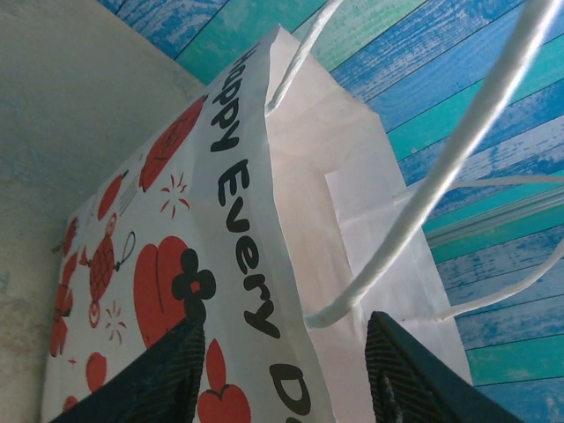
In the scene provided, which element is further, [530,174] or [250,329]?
[530,174]

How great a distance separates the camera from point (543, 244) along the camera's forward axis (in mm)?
840

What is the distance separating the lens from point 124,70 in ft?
1.422

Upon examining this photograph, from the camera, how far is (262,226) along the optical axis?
0.111 m

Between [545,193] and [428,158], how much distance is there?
0.363 meters

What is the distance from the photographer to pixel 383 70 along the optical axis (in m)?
0.571

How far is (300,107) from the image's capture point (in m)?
0.215

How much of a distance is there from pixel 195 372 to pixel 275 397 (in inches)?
1.77

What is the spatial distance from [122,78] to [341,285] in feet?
1.219

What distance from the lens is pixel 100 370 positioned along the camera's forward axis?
18.2cm

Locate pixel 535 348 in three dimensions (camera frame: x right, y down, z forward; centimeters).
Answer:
(56.6, 30.7, 76.4)

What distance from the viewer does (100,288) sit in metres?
0.190

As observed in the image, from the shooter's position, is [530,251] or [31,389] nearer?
[31,389]

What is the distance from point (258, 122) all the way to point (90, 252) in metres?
0.159

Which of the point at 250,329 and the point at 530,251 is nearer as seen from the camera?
the point at 250,329

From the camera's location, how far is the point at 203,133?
0.146 metres

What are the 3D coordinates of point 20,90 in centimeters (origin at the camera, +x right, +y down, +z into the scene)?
(-25.0, -11.6, 32.4)

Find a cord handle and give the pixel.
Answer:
(423, 194)
